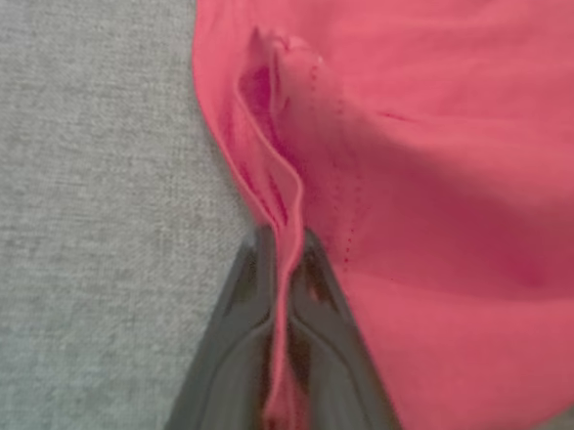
Which is the more distant of the surface at column 92, row 67 and the surface at column 44, row 198?
Answer: The surface at column 92, row 67
Which is the more distant of the surface at column 394, row 250 and the surface at column 56, row 316?
Answer: The surface at column 394, row 250
How far away does the surface at column 300, row 260 sit from the point where this was shot in cm? No need to be exact.
Answer: 9 centimetres
